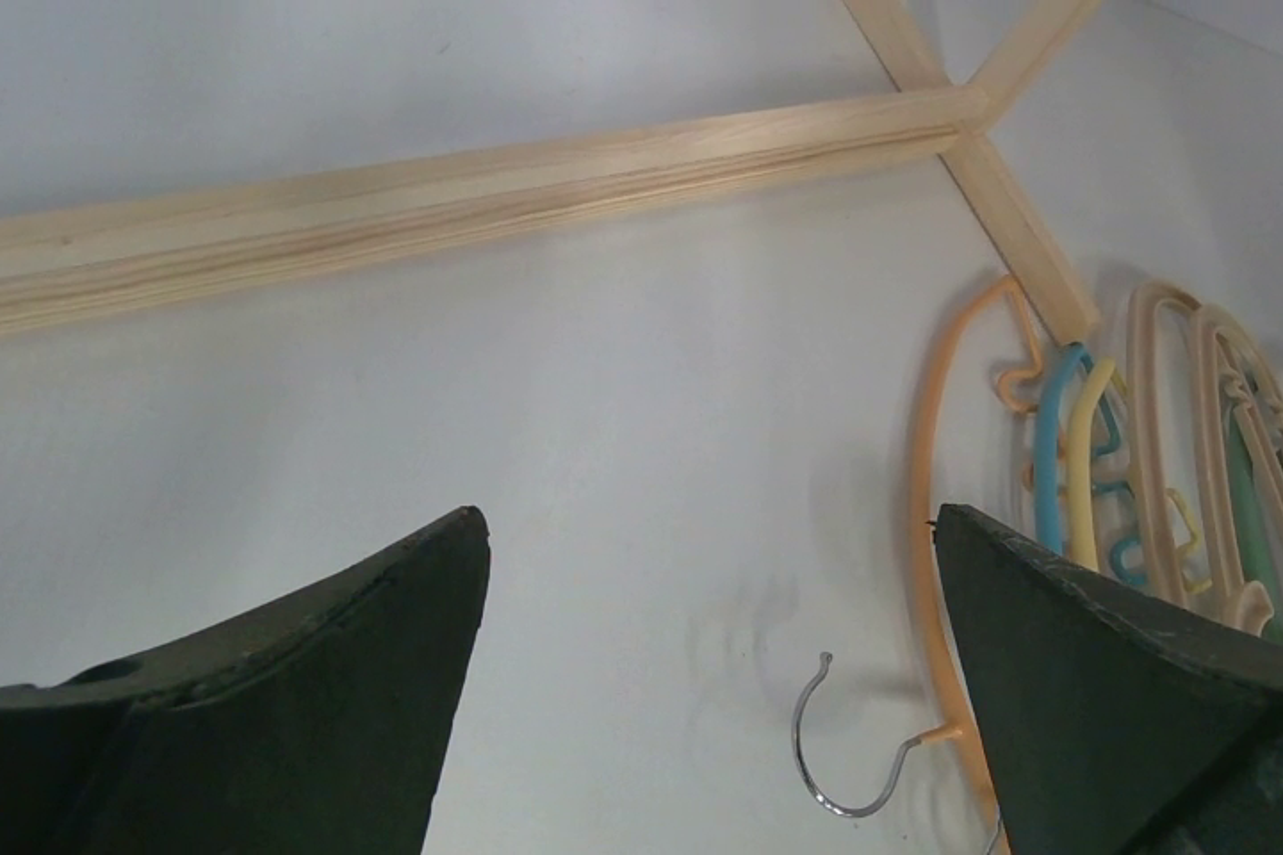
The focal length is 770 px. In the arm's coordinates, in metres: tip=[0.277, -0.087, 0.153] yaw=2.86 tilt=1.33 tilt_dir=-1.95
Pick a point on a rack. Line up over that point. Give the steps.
Rack: at (496, 189)
Going straight down, the gripper lands at: (573, 640)
Error right in the picture ≈ -0.049 m
Error up in the picture ≈ 0.164 m
Picture right, in the arm's axes = (cos(yaw), sin(yaw)) = (cos(2.86), sin(2.86)) = (-0.961, 0.278)
Picture up, in the arm's axes = (-sin(yaw), cos(yaw)) = (-0.278, -0.961)
Move = error right · picture right + error up · picture up = -0.049 · (-0.961, 0.278) + 0.164 · (-0.278, -0.961) = (0.001, -0.171) m
Goal = tip + move = (0.277, -0.087) + (0.001, -0.171) = (0.278, -0.258) m
Distance to move = √(0.001² + (-0.171)²) = 0.171 m
Lined up before moving (within 0.02 m)? 0.171 ≥ 0.02, so no
